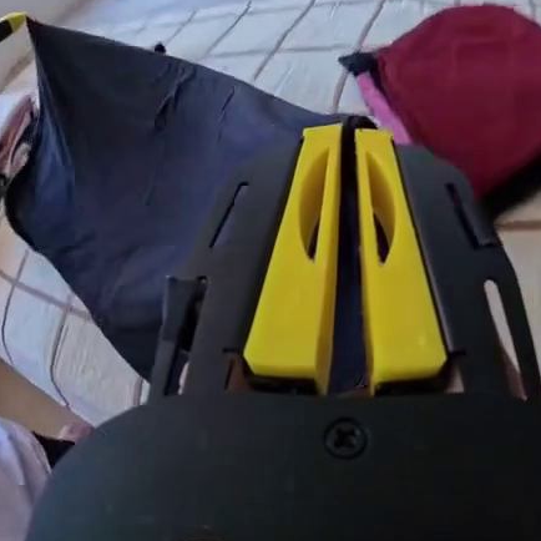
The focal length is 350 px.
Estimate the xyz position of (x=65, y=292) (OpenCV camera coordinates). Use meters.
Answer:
(-0.349, 0.054, 0.563)

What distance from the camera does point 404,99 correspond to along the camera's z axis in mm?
412

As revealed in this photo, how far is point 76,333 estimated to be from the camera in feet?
1.74

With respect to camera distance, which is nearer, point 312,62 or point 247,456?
point 247,456

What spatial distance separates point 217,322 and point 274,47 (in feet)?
2.44

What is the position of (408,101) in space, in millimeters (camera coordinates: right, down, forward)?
(184, -226, 409)

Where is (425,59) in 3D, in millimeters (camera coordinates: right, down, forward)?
(225, -309, 415)

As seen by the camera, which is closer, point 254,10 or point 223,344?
point 223,344

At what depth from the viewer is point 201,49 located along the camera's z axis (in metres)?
0.73

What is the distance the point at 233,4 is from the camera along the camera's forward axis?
79.5 cm

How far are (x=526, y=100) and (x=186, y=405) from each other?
467 millimetres

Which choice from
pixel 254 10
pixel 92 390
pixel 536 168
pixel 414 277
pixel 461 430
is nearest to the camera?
pixel 461 430

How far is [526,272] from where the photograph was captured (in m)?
0.34

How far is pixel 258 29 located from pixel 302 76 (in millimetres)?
253

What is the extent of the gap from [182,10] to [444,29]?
33.43 inches

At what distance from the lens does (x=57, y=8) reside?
4.174 feet

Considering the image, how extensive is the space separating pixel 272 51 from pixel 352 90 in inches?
9.30

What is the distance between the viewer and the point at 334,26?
618mm

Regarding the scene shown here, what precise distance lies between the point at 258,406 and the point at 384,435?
0.067 feet

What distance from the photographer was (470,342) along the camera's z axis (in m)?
0.06

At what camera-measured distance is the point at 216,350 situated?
2.79 inches

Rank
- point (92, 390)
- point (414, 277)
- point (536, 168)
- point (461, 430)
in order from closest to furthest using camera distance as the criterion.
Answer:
point (461, 430) → point (414, 277) → point (536, 168) → point (92, 390)

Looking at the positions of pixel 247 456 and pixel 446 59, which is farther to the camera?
pixel 446 59
